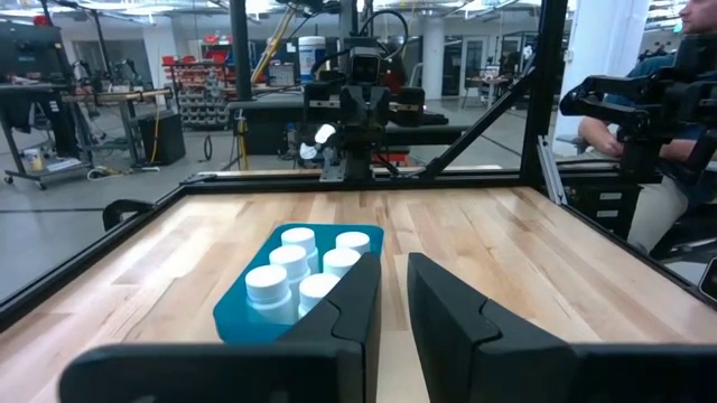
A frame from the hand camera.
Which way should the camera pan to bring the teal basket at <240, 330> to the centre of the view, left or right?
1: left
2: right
1

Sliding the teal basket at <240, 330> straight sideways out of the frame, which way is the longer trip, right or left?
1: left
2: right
2

